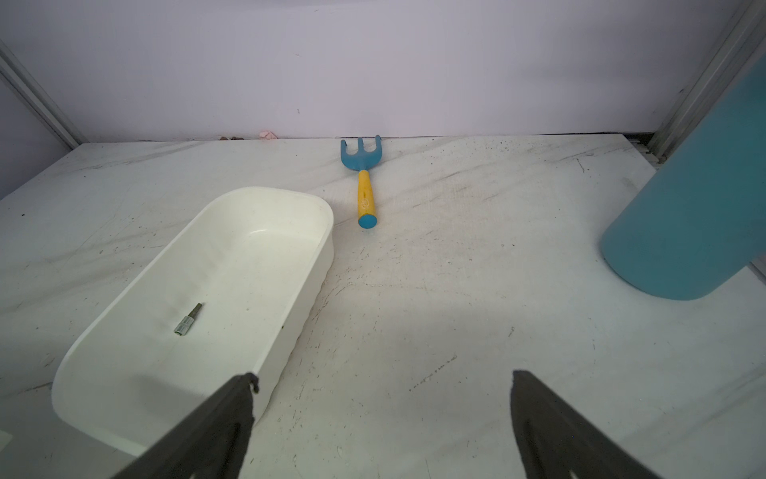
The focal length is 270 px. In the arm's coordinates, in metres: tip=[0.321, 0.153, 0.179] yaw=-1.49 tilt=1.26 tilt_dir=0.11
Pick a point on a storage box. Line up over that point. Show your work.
Storage box: pixel (308, 289)
Where the gripper would land: (396, 463)
Offset right in the picture ≈ -0.079 m
Offset up in the picture ≈ 0.118 m
Picture right, in the arm's axes = (cos(yaw), sin(yaw)) = (cos(-1.49), sin(-1.49)) = (0.081, -0.997)
Picture up, in the arm's axes = (-sin(yaw), cos(yaw)) = (0.997, 0.081)
Move = offset right * picture right + offset up * picture up = -0.079 * (0.081, -0.997) + 0.118 * (0.997, 0.081) = (0.111, 0.088) m
Goal = tip + move = (0.321, 0.153) + (0.111, 0.088) = (0.432, 0.241) m
Length of the move = sqrt(0.111^2 + 0.088^2) = 0.142 m
Lined up already (within 0.02 m)? 0.142 >= 0.02, so no
